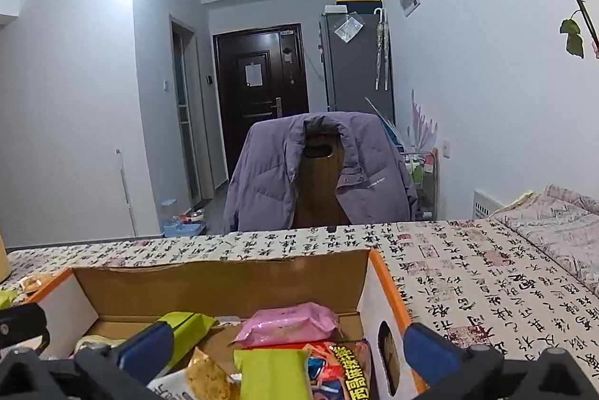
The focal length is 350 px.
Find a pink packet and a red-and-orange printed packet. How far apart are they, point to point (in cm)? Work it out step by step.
Pink packet: at (289, 324), depth: about 28.2 cm
Red-and-orange printed packet: at (346, 379), depth: about 22.4 cm
Offset across the image: about 4.6 cm
Depth offset = 28.2 - 22.4 = 5.8 cm
Total distance = sqrt(offset across the image^2 + depth offset^2) = sqrt(4.6^2 + 5.8^2) = 7.4 cm
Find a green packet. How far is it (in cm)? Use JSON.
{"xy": [272, 384], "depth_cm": 17.7}
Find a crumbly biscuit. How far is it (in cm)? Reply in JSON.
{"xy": [208, 388], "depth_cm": 18.9}
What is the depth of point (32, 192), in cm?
266.0
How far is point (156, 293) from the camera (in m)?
0.35
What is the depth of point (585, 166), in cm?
63.8
